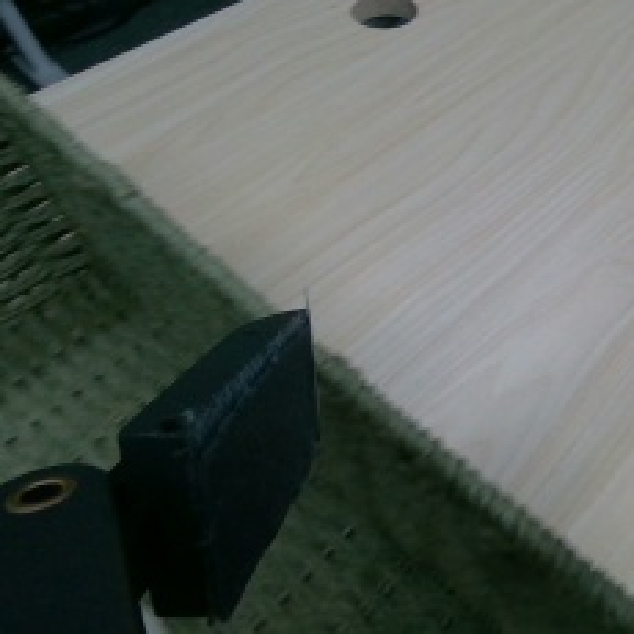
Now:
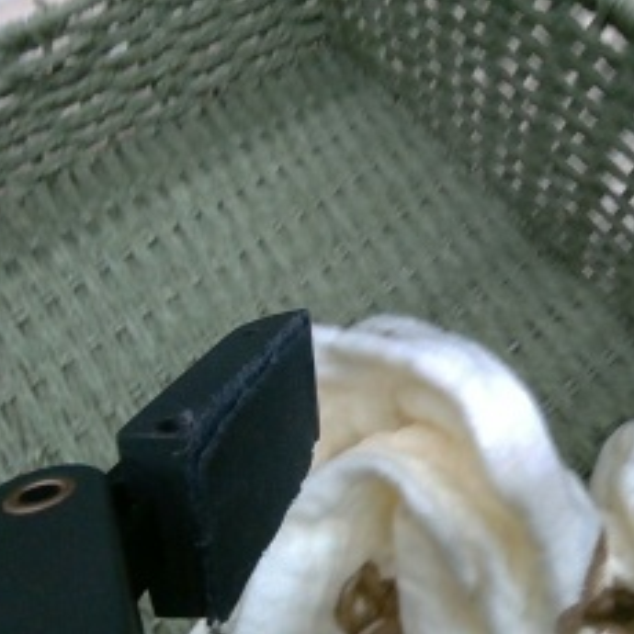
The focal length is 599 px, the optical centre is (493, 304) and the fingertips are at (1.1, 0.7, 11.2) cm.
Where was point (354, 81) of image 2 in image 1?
[125, 306]
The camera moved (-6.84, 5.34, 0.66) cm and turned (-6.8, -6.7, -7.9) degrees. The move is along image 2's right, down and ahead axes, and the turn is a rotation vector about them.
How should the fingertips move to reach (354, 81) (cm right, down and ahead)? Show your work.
Same point in image 1: (125, 306)
Lens distortion: small
Corrected for the turn = (125, 306) rotated by (6.8, 6.7, 7.9) degrees = (220, 193)
Disparity in x = 220 - 354 = -134 px
Pixels from centre = 220 - 493 = -273 px
Depth = (focal length * move right - pixels from centre * move ahead) / disparity = (599 * (-6.84) - (-273) * 0.66) / (-134) = (-4097.16 - (-180.18)) / (-134) = -3916.98 / (-134) = 29.2 cm
Right of the camera = (x - centre x) * depth / focal length = (354 - 493) * 29.2 / 599 = -6.8 cm
Down from the camera = (y - centre y) * depth / focal length = (81 - 304) * 29.2 / 599 = -10.9 cm
Offset = (right, down, depth) - fingertips = (-6.8, -10.9, 29.2) - (1.1, 0.7, 11.2) = (-7.9, -11.6, 18.0) cm
Would the fingertips close on that exact spot? no
